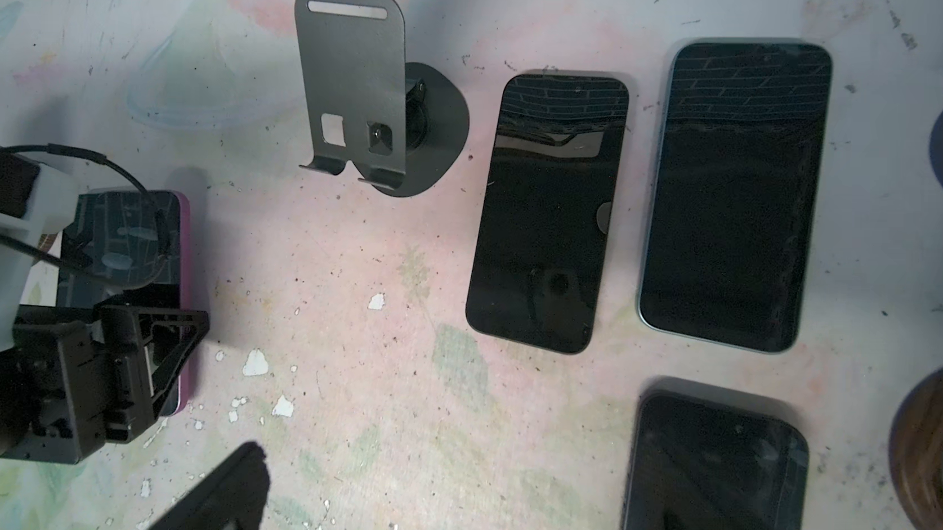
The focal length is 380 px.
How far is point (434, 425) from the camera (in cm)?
23.0
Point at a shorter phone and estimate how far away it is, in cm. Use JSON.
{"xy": [108, 240], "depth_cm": 30.6}
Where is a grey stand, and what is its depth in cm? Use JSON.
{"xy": [398, 104], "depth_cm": 18.6}
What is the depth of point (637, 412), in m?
0.20
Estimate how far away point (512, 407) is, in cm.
22.0
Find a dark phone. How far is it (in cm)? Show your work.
Location: (536, 273)
Edge pixels: (524, 342), (570, 75)
Span in the image = sqrt((570 - 524)^2 + (342 - 75)^2) = 271 px
Real span: about 14.9 cm
Distance from the camera = focal length * real span / span in the image = 380 * 14.9 / 271 = 20.9 cm
